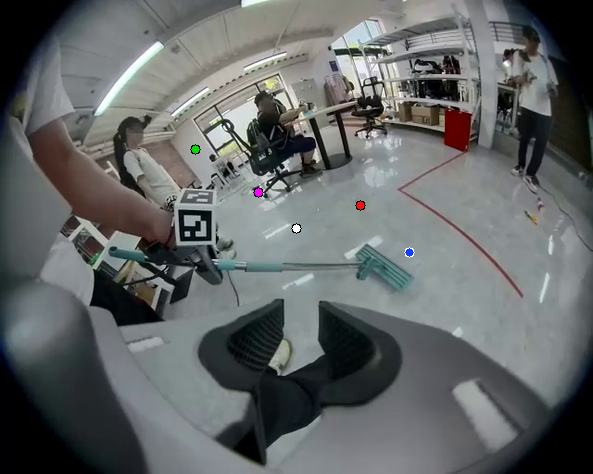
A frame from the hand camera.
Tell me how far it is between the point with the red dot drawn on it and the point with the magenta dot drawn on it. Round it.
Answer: 157 cm
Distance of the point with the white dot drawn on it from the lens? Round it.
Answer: 119 cm
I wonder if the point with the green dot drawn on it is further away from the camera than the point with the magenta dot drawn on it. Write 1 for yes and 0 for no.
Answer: 1
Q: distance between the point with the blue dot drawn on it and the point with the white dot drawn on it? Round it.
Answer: 85 cm
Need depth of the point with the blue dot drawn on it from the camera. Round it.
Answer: 69 cm
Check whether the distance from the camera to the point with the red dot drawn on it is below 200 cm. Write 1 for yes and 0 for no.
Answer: 1
